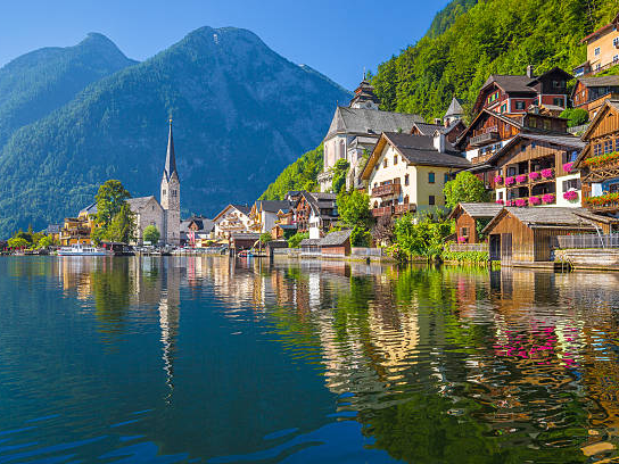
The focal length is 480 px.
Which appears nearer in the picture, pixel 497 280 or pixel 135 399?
pixel 135 399

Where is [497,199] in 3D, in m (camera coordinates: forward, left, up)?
(65.07, -25.52, 4.39)

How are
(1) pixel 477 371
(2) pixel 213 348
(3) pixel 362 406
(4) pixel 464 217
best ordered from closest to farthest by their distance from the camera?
(3) pixel 362 406 < (1) pixel 477 371 < (2) pixel 213 348 < (4) pixel 464 217

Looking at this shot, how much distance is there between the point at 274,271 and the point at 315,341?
137 ft

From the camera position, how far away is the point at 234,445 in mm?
6981

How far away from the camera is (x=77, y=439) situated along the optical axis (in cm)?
730

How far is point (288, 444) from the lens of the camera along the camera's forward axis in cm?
699

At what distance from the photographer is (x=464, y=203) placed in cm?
6049

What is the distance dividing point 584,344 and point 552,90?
7688 cm

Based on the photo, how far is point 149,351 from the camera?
13.2 m

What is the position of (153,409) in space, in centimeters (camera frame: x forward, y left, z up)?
(850, 275, -314)

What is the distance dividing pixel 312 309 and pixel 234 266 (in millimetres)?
51280

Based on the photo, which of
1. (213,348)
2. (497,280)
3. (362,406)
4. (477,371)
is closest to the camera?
(362,406)

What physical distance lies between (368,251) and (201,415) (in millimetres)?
65666

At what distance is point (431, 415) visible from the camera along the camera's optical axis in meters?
7.93

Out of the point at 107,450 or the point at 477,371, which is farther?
the point at 477,371

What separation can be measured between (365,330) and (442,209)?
2336 inches

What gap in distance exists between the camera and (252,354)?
12.8m

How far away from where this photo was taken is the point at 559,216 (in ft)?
155

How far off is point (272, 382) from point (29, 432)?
14.6 feet

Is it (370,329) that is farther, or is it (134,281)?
(134,281)

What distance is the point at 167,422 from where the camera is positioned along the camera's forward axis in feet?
26.0

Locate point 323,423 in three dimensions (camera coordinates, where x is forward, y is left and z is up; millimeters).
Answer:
(7776, -231, -3096)
